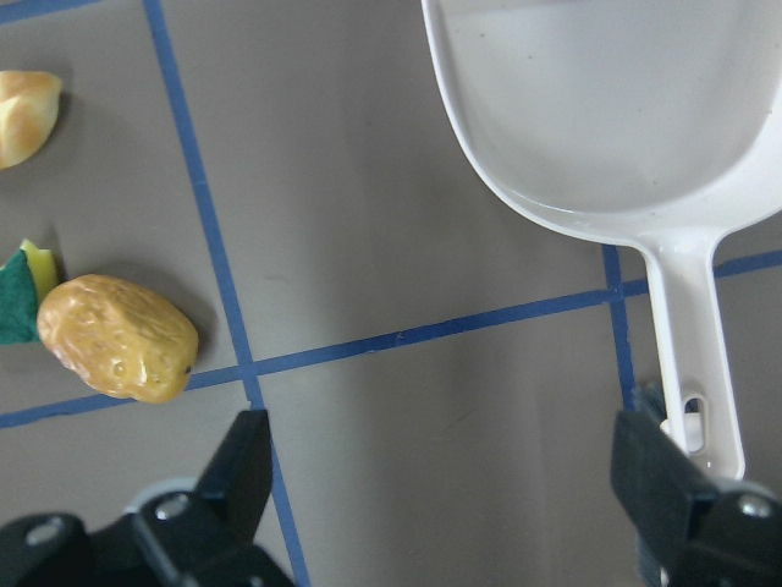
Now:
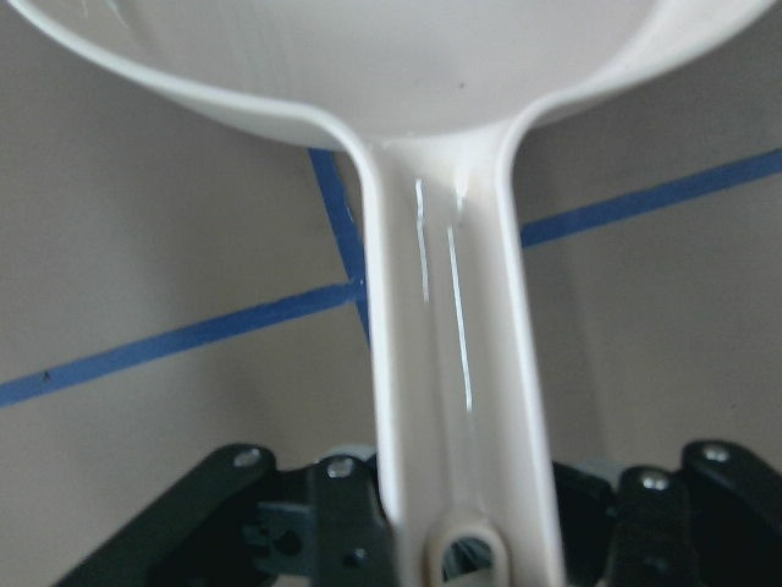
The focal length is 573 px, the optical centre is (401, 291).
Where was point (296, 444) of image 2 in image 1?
[555, 395]
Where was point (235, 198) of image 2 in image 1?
[547, 235]
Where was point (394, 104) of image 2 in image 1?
[650, 186]
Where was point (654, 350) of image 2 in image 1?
out of view
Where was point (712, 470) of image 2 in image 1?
on the gripper
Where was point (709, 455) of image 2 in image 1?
on the gripper
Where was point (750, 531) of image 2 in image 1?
on the gripper
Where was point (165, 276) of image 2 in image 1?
[498, 279]
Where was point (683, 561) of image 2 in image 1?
on the gripper
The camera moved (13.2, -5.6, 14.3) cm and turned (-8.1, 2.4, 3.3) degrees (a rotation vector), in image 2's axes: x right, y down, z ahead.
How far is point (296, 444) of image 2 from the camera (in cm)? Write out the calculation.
Same point in image 1: (555, 395)
Lens distortion: small
Without the rotation = (555, 395) rotated by (8.1, -2.4, -3.3) degrees = (531, 304)
Disparity in x = 531 − 296 = 235 px
Pixels from centre = 531 − 401 = 130 px
Depth = (focal length × move right − pixels from centre × move ahead) ÷ disparity = (573 × 13.2 − 130 × 14.3) ÷ 235 = (7563.6 − 1859) ÷ 235 = 5704.6 ÷ 235 = 24.3 cm
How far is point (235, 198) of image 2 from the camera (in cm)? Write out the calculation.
Same point in image 1: (547, 235)
Lens distortion: small
Without the rotation = (547, 235) rotated by (8.1, -2.4, -3.3) degrees = (519, 145)
Disparity in x = 519 − 235 = 284 px
Pixels from centre = 519 − 401 = 118 px
Depth = (focal length × move right − pixels from centre × move ahead) ÷ disparity = (573 × 13.2 − 118 × 14.3) ÷ 284 = (7563.6 − 1687.4) ÷ 284 = 5876.2 ÷ 284 = 20.7 cm
